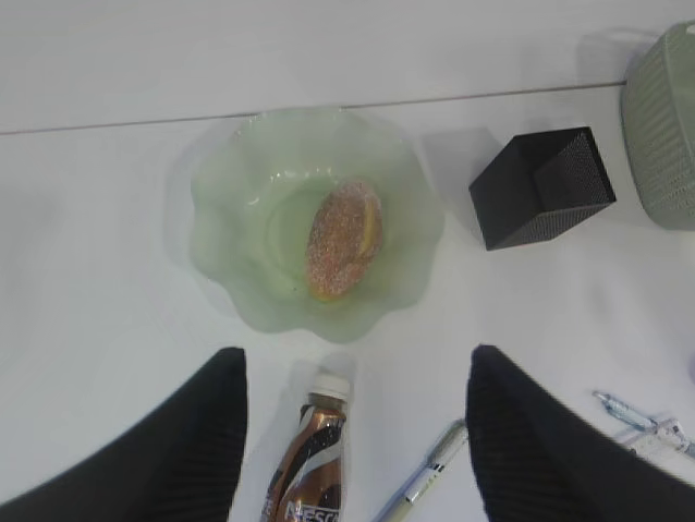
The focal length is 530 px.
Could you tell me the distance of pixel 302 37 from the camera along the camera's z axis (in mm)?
570

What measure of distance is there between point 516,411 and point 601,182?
1.380ft

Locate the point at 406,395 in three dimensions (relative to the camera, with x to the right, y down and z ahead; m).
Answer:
(0.053, 0.119, 0.482)

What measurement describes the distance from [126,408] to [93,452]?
0.04 meters

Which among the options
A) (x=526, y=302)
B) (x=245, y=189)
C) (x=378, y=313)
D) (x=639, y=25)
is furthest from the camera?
(x=639, y=25)

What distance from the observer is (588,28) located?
63.4 centimetres

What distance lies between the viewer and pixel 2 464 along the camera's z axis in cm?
42.2

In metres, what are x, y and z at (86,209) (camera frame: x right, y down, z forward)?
(-0.234, -0.046, 0.484)

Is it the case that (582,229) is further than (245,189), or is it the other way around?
(582,229)

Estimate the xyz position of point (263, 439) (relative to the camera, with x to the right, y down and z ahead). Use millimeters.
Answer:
(-70, 149, 454)

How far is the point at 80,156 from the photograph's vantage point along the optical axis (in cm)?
49.6

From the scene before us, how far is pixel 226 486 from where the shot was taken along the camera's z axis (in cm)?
10.4

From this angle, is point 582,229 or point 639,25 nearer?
point 582,229

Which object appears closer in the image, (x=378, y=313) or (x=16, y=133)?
(x=378, y=313)

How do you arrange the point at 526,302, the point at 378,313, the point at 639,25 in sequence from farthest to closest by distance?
the point at 639,25
the point at 526,302
the point at 378,313

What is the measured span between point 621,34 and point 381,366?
1.631ft

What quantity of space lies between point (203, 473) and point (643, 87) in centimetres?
61.4

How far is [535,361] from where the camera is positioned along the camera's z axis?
1.669 ft

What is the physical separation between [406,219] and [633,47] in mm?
386

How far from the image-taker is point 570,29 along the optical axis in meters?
0.63

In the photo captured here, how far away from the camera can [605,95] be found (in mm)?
611

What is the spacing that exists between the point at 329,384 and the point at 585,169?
11.36 inches

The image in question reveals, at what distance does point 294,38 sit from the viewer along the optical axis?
1.863 feet
